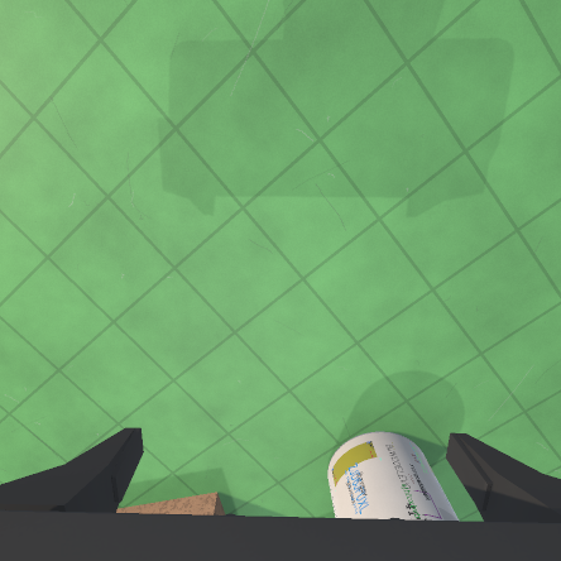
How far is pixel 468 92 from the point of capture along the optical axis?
0.219m

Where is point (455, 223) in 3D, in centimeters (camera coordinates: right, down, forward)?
(10.6, -3.5, 23.9)

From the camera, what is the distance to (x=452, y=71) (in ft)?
0.708

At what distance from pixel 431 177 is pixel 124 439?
8.35 inches

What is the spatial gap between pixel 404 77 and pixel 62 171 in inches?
8.13

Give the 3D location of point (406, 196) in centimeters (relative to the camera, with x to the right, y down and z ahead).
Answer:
(7.5, -5.0, 23.4)

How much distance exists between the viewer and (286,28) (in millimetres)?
207

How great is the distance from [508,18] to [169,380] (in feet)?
0.966

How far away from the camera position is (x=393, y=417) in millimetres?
277

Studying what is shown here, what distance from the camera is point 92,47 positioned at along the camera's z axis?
0.206 meters

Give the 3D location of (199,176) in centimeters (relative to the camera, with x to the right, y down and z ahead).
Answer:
(-5.0, -6.3, 22.7)

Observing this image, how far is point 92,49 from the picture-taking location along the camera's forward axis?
0.678 ft

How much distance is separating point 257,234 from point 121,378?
145 mm

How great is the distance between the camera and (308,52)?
211mm

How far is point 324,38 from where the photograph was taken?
0.686 ft

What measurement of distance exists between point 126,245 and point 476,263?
22.3 cm

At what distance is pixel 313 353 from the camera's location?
261 mm

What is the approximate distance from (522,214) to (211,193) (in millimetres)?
189
